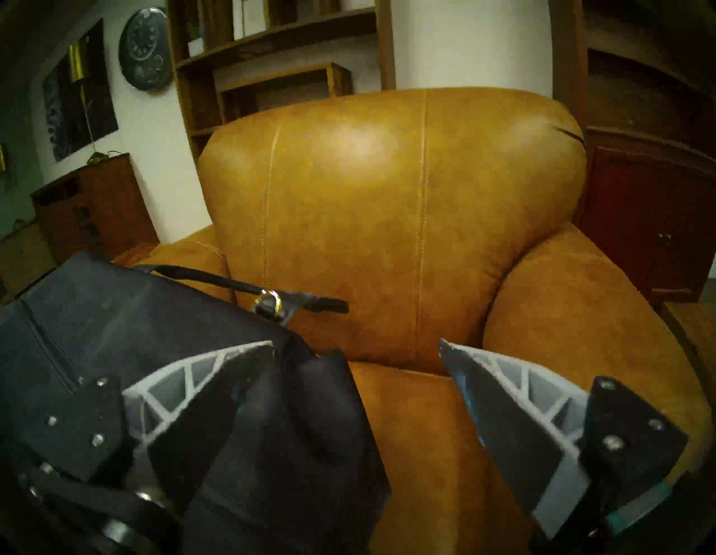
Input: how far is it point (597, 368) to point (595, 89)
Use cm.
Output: 152.3
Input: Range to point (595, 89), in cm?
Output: 98.8
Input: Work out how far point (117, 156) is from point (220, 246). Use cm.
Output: 218.7
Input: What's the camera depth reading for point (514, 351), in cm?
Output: 32.3
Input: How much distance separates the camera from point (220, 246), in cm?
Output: 61.4
